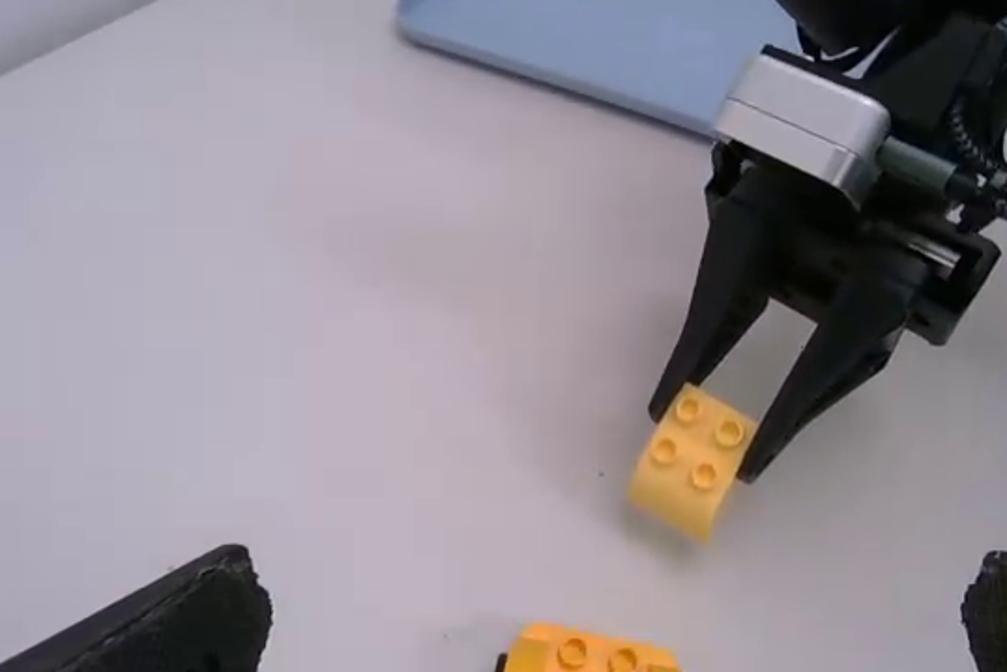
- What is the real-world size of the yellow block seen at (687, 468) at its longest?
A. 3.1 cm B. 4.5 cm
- B
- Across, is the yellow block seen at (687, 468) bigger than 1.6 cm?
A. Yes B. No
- A
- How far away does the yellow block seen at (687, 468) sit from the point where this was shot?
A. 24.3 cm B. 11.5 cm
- A
